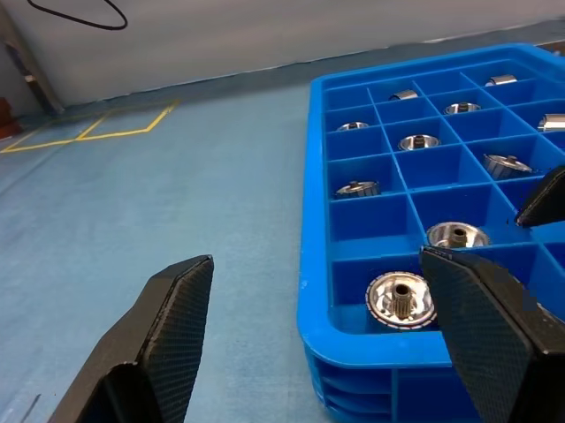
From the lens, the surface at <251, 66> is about 69.3 centimetres away.
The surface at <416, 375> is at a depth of 11.7 centimetres.
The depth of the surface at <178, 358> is 7.4 centimetres.
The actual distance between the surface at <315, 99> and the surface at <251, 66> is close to 40.8 centimetres.
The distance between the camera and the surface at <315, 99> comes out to 33.8 centimetres.
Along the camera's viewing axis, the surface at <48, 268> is 29.3 centimetres out.
